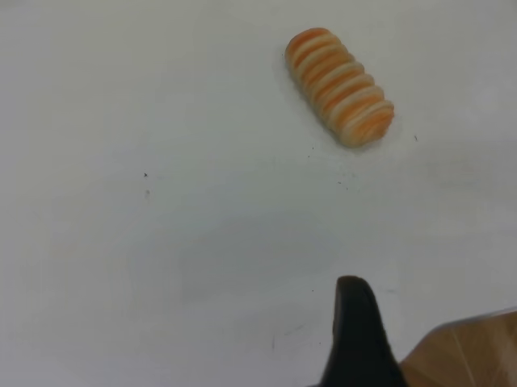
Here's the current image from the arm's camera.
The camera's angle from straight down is 28 degrees.
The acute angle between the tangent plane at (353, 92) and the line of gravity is 83 degrees.
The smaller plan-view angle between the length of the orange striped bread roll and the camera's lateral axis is 63 degrees.
